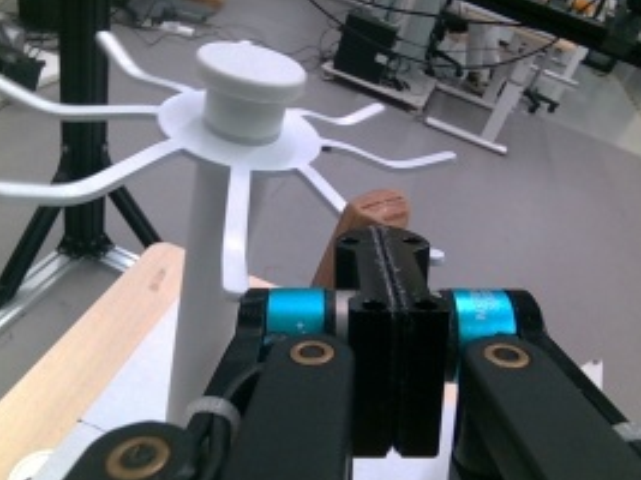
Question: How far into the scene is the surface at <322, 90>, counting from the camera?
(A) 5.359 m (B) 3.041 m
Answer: B

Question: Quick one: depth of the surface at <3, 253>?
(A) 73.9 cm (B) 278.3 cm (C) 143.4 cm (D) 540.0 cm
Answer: C

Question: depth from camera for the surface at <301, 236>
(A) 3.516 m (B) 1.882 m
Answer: B

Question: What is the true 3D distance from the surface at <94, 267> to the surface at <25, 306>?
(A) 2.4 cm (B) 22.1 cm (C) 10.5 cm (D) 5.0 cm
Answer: B

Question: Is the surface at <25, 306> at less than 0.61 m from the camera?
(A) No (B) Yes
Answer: A

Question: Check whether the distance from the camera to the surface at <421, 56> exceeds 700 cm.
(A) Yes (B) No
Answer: B

